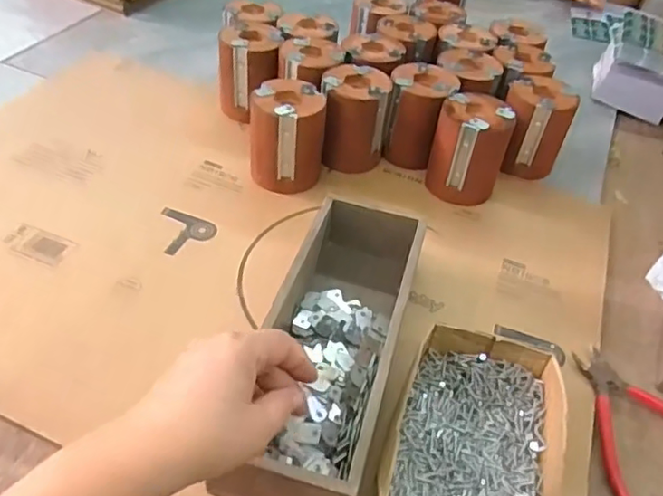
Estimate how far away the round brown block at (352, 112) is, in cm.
69.3
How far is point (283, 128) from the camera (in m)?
0.616
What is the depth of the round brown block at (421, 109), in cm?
70.5
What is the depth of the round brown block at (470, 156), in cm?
66.7
